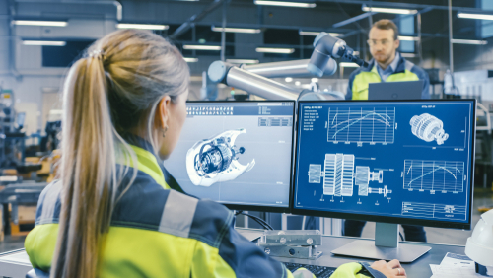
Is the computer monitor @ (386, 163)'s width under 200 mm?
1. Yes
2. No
2
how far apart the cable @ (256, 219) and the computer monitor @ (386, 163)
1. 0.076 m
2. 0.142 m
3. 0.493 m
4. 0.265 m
3
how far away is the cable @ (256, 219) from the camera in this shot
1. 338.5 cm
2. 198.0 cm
2
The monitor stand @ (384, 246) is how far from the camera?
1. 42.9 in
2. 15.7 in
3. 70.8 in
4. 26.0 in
3
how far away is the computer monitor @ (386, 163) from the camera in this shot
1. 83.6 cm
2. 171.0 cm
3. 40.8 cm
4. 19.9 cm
2
